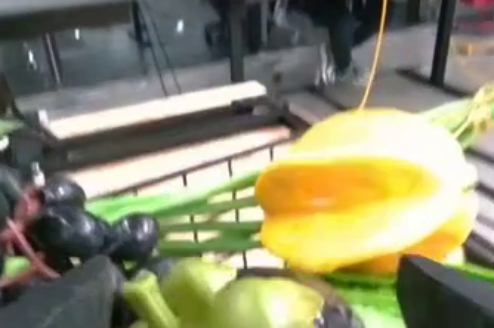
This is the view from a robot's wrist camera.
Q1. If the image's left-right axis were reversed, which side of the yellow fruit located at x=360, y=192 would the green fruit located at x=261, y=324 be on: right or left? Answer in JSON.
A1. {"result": "right"}

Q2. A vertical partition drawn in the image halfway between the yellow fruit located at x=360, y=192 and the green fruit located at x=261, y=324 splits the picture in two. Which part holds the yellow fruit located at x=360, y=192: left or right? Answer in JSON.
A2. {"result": "right"}

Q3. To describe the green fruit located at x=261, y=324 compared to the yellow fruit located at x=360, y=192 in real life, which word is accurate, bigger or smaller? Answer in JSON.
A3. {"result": "smaller"}

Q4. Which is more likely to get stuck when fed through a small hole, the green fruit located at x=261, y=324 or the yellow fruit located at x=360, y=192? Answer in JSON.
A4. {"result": "the yellow fruit"}

